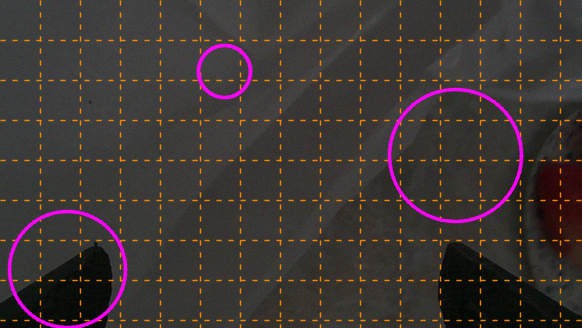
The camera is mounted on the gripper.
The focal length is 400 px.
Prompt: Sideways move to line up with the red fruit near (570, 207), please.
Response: About 180 mm to the right.

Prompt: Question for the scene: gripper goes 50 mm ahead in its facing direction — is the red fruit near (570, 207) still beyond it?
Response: yes

